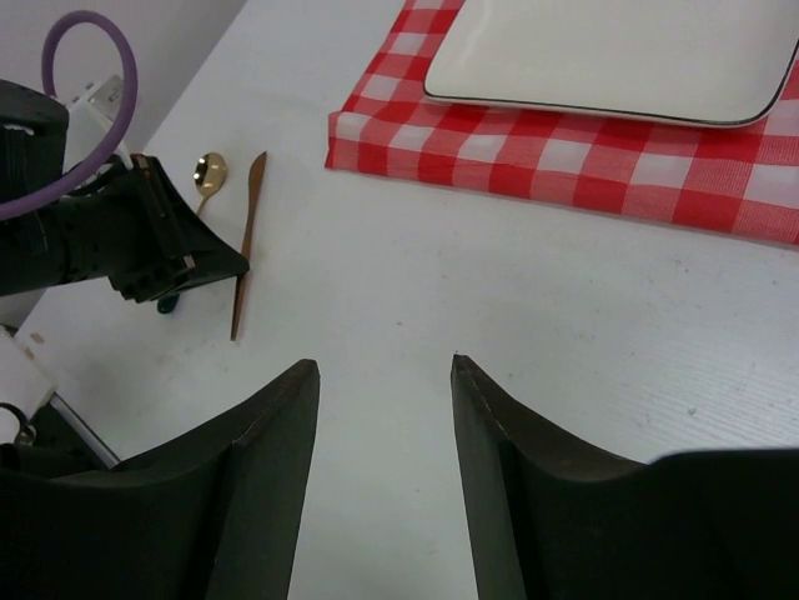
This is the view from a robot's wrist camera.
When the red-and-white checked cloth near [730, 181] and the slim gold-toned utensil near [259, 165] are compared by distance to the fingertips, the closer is the red-and-white checked cloth.
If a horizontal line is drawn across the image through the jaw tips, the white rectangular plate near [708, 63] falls above it.
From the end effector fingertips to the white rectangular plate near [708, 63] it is 32.8 centimetres.
